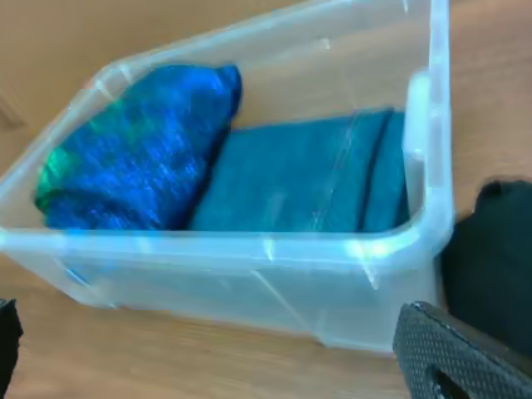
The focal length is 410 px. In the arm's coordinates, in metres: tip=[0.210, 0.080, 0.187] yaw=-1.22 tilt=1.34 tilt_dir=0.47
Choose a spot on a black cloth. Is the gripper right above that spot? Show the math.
Black cloth: at (527, 255)
Spot straight below the gripper: below the image
Error right in the image ≈ 0.119 m
Error up in the image ≈ 0.090 m
Image right, in the arm's axes = (cos(yaw), sin(yaw)) = (cos(-1.22), sin(-1.22)) = (0.344, -0.939)
Image up, in the arm's axes = (-sin(yaw), cos(yaw)) = (0.939, 0.344)
Move = error right × image right + error up × image up = 0.119 × (0.344, -0.939) + 0.090 × (0.939, 0.344) = (0.125, -0.081) m
Target = tip + move = (0.210, 0.080) + (0.125, -0.081) = (0.335, -0.001) m
Distance to move = √(0.125² + (-0.081)²) = 0.149 m
Lined up (within 0.02 m)? 0.149 ≥ 0.02, so no
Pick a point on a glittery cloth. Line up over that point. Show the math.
Glittery cloth: at (123, 173)
Spot straight below the gripper: below the image
Error right in the image ≈ -0.126 m
Error up in the image ≈ 0.218 m
Image right, in the arm's axes = (cos(yaw), sin(yaw)) = (cos(-1.22), sin(-1.22)) = (0.344, -0.939)
Image up, in the arm's axes = (-sin(yaw), cos(yaw)) = (0.939, 0.344)
Move = error right × image right + error up × image up = -0.126 × (0.344, -0.939) + 0.218 × (0.939, 0.344) = (0.161, 0.193) m
Target = tip + move = (0.210, 0.080) + (0.161, 0.193) = (0.371, 0.273) m
Distance to move = √(0.161² + 0.193²) = 0.251 m
Lined up before the move (within 0.02 m)? 0.251 ≥ 0.02, so no
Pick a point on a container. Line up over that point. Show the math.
Container: at (340, 54)
Spot straight below the gripper: below the image
Error right in the image ≈ 0.081 m
Error up in the image ≈ 0.321 m
Image right, in the arm's axes = (cos(yaw), sin(yaw)) = (cos(-1.22), sin(-1.22)) = (0.344, -0.939)
Image up, in the arm's axes = (-sin(yaw), cos(yaw)) = (0.939, 0.344)
Move = error right × image right + error up × image up = 0.081 × (0.344, -0.939) + 0.321 × (0.939, 0.344) = (0.329, 0.034) m
Target = tip + move = (0.210, 0.080) + (0.329, 0.034) = (0.539, 0.114) m
Distance to move = √(0.329² + 0.034²) = 0.331 m
Lined up before the move (within 0.02 m)? 0.331 ≥ 0.02, so no
